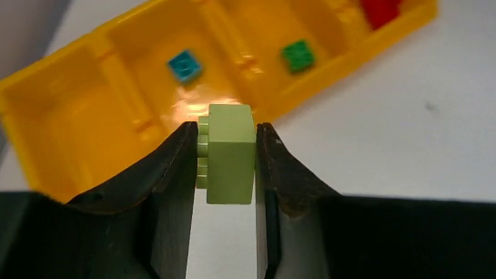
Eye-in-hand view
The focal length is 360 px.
Input: Using a camera frame where z increases straight out from the lens, is the z value of the yellow-green brick at (229,140) smaller than that of the light blue brick at (184,66)?
Output: Yes.
Input: If you slide a sheet of paper up over the printed photo from its bottom edge, which of the light blue brick at (184,66) or the yellow-green brick at (229,140) gets hidden first?
Output: The yellow-green brick.
